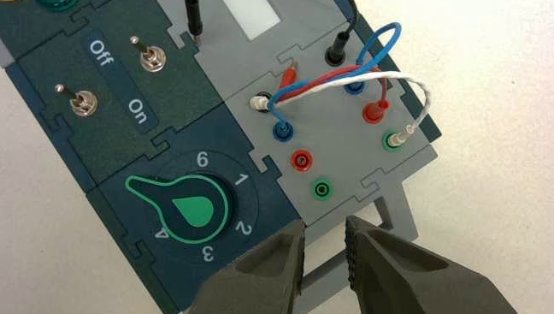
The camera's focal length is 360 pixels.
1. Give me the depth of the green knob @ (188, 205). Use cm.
21.9 cm
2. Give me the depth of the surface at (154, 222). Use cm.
24.0 cm
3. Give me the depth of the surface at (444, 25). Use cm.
32.5 cm
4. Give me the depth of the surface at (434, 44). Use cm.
32.4 cm
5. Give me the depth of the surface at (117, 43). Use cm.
24.9 cm
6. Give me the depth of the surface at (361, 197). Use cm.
23.4 cm
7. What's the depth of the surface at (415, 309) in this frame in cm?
7.3 cm
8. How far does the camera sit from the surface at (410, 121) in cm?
23.5 cm
